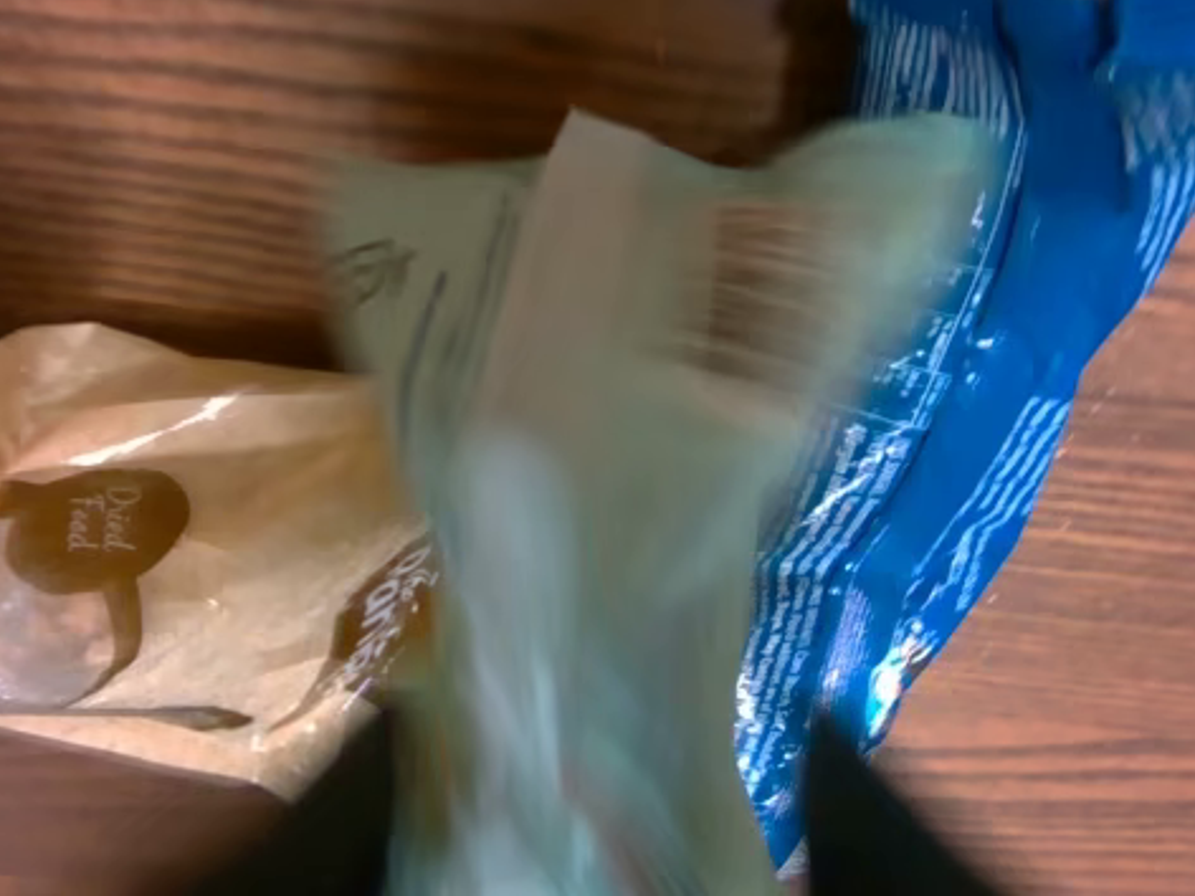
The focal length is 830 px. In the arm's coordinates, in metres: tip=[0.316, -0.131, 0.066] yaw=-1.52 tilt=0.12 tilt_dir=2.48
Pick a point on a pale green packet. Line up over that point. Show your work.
Pale green packet: pixel (624, 302)
Spot straight below the gripper: (581, 733)
Offset right in the image ≈ 0.002 m
Offset up in the image ≈ 0.040 m
Image right, in the arm's axes = (cos(yaw), sin(yaw)) = (cos(-1.52), sin(-1.52)) = (0.051, -0.999)
Image up, in the arm's axes = (-sin(yaw), cos(yaw)) = (0.999, 0.051)
Move = offset right × image right + offset up × image up = 0.002 × (0.051, -0.999) + 0.040 × (0.999, 0.051) = (0.040, 0.000) m
Target = tip + move = (0.316, -0.131) + (0.040, 0.000) = (0.356, -0.131) m
Distance to move = √(0.040² + 0.000²) = 0.040 m
Lined up before moving (within 0.02 m)? 0.040 ≥ 0.02, so no
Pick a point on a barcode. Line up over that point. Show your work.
Barcode: pixel (753, 342)
Spot straight below the gripper: (581, 733)
Offset right in the image ≈ 0.019 m
Offset up in the image ≈ 0.035 m
Image right, in the arm's axes = (cos(yaw), sin(yaw)) = (cos(-1.52), sin(-1.52)) = (0.051, -0.999)
Image up, in the arm's axes = (-sin(yaw), cos(yaw)) = (0.999, 0.051)
Move = offset right × image right + offset up × image up = 0.019 × (0.051, -0.999) + 0.035 × (0.999, 0.051) = (0.036, -0.017) m
Target = tip + move = (0.316, -0.131) + (0.036, -0.017) = (0.352, -0.148) m
Distance to move = √(0.036² + (-0.017)²) = 0.040 m
Lined up before moving (within 0.02 m)? 0.040 ≥ 0.02, so no
